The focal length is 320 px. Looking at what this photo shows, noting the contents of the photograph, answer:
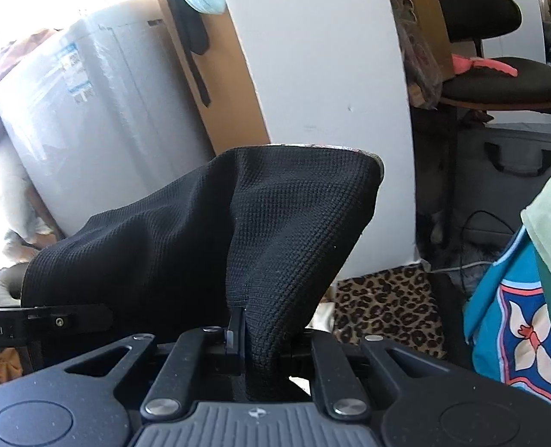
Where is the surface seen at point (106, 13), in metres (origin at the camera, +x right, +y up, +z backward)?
(-0.385, 0.500, -0.558)

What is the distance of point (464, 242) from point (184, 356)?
816 millimetres

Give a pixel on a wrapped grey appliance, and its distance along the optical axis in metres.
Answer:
(99, 120), 0.632 metres

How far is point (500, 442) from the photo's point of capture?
3.8cm

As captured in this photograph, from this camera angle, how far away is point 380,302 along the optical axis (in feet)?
1.827

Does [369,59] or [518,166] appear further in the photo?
[518,166]

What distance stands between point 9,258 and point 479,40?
1.742 meters

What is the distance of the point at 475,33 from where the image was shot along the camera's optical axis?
2.367ft

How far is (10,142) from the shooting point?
719 millimetres

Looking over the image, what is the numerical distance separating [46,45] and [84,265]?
0.680m

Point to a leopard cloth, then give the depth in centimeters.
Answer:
(387, 304), 54.9 centimeters

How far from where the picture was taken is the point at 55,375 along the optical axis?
5.5 centimetres

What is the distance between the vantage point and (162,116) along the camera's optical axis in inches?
30.04

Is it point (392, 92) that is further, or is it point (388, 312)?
point (388, 312)

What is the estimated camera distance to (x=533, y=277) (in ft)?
0.954

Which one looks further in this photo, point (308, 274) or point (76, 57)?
point (76, 57)

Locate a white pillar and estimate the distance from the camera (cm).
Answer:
(318, 56), 43.8 cm

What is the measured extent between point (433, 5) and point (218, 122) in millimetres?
621

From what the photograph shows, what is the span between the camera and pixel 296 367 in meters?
0.090

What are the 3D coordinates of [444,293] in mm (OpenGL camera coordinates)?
(329, -130, -552)

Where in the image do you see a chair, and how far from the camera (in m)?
(501,77), 0.523 m
